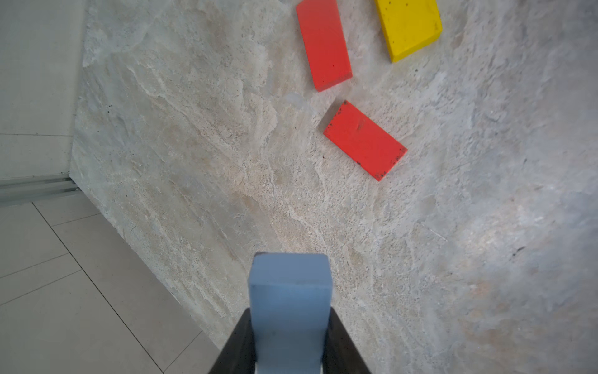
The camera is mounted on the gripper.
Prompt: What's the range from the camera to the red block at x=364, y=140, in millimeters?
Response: around 163 mm

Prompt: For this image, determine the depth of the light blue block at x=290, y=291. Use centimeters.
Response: around 6.8 cm

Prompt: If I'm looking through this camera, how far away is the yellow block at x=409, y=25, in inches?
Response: around 5.4 in

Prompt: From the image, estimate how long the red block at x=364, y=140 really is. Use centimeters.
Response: around 5.9 cm

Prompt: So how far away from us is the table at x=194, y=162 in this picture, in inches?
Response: around 9.9 in

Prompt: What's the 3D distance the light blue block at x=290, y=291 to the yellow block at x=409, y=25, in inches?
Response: around 6.7 in

